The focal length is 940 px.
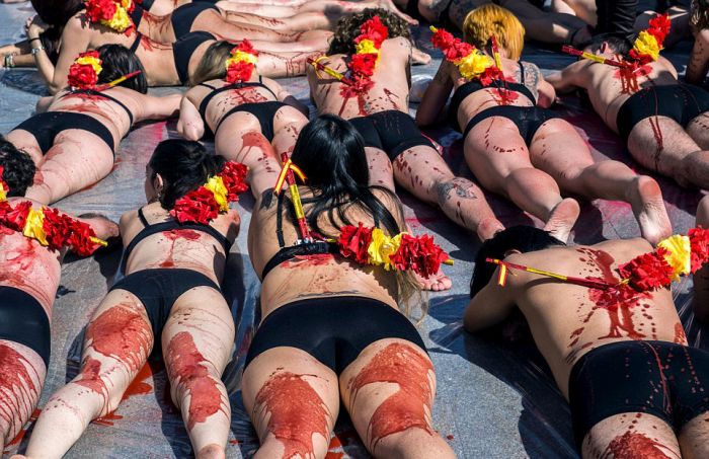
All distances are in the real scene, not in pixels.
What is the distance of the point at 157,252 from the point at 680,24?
16.5 ft

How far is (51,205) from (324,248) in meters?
2.04

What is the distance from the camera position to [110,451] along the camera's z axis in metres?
3.19

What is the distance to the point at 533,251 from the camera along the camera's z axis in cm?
358

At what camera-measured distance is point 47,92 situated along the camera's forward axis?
6.54 metres

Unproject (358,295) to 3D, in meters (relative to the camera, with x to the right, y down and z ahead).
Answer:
(0.01, 0.24, 3.42)

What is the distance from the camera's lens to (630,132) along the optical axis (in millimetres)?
5250

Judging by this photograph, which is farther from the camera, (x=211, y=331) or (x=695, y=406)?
(x=211, y=331)

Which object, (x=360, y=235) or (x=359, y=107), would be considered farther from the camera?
(x=359, y=107)

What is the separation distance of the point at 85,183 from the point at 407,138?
5.83 ft

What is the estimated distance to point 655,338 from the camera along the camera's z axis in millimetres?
3252

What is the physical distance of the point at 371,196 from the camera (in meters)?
3.71

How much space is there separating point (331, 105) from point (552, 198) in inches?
61.1

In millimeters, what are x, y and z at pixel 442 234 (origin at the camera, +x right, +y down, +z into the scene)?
(442, 26, 4746)

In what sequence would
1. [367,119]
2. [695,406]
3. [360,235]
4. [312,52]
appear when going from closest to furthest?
[695,406] < [360,235] < [367,119] < [312,52]

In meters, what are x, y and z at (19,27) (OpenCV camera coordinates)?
(-2.86, -1.72, 8.04)

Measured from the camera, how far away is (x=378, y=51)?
18.1 ft

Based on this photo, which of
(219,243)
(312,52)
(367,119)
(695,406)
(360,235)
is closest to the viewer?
(695,406)

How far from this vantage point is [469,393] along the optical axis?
11.7 feet

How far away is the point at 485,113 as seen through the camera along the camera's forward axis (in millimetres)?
5113

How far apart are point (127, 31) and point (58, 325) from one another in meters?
2.84

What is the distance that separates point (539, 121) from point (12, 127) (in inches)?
128

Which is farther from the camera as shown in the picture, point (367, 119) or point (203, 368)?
point (367, 119)
